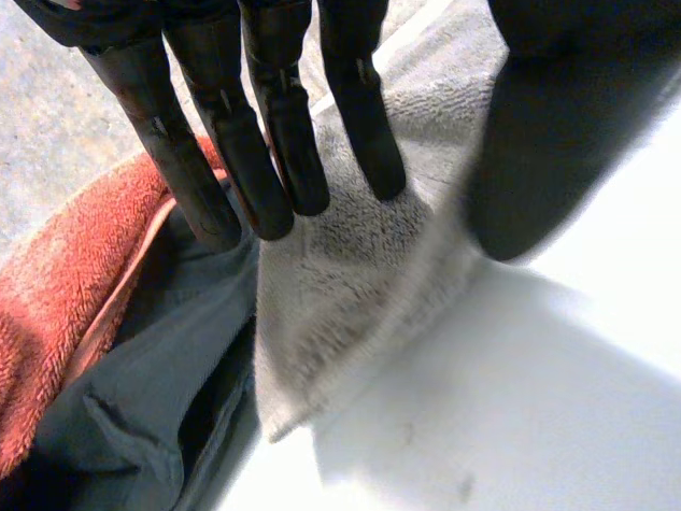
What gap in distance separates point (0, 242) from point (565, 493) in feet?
2.23

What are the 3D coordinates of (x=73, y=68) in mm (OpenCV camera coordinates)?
(-339, -238, 536)

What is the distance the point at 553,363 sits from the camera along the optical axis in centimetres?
13.6

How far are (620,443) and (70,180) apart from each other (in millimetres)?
649

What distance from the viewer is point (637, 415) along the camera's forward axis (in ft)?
0.39

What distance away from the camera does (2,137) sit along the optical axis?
1.731 ft

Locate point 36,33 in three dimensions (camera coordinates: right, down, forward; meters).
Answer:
(-0.370, -0.270, 0.514)

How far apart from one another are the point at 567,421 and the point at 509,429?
0.02 m

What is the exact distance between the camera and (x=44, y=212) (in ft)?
1.85

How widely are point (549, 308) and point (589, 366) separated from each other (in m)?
0.02

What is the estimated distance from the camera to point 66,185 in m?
0.57

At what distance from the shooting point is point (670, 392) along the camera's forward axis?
4.63 inches

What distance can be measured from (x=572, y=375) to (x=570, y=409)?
0.01 meters

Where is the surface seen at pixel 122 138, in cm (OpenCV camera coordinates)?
(-29.9, -16.1, 57.6)

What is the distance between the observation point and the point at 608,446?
0.384 ft

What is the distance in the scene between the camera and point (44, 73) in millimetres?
526

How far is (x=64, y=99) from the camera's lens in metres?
0.54
